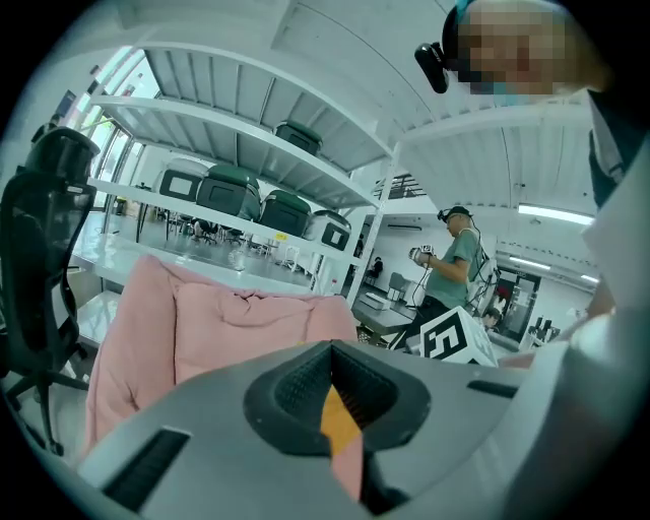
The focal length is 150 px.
(1) What's the distance to the pink seat at [234, 325] from the camera position?
Solution: 323 mm
(2) Out of the person at [453, 264] and pixel [398, 247], which one is the farther away?
Solution: pixel [398, 247]
(3) Can you tell how far pixel [429, 237] is from the camera?
Solution: 3723 mm
(4) Farther one, pixel [381, 143] or pixel [388, 254]?
Solution: pixel [388, 254]
